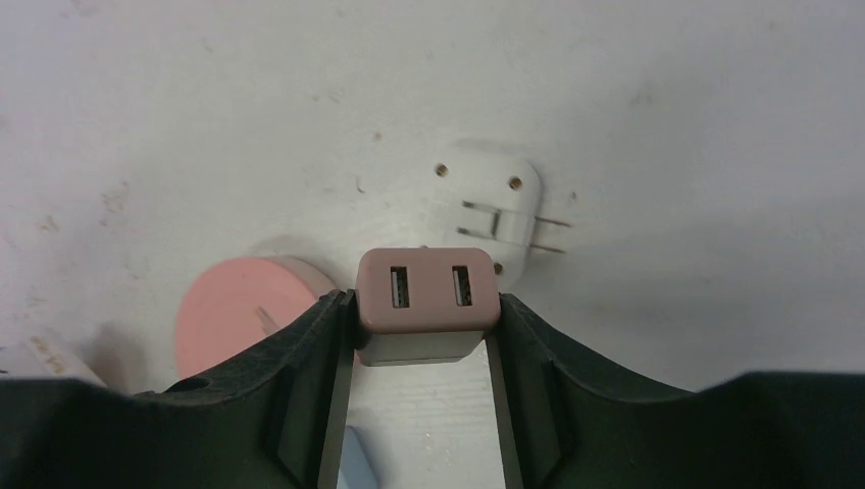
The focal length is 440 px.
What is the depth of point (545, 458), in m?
0.076
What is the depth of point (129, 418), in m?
0.040
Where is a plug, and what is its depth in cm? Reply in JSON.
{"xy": [427, 287], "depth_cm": 12.4}
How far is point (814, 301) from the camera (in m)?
0.179
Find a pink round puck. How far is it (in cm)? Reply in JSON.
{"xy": [250, 294], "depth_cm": 23.0}
